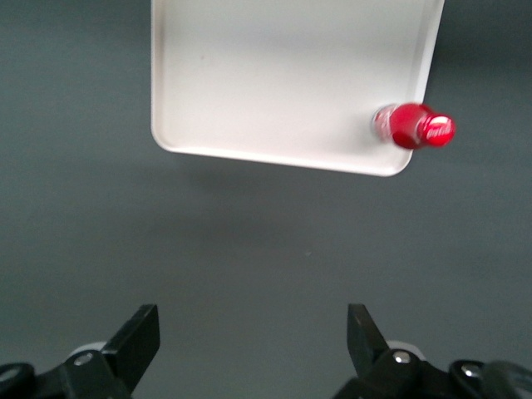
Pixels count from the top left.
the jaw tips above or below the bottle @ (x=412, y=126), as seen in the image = below
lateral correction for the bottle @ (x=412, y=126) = right
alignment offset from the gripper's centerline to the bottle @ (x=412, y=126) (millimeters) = right: 150, then up: 104
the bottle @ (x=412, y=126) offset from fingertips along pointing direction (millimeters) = 176
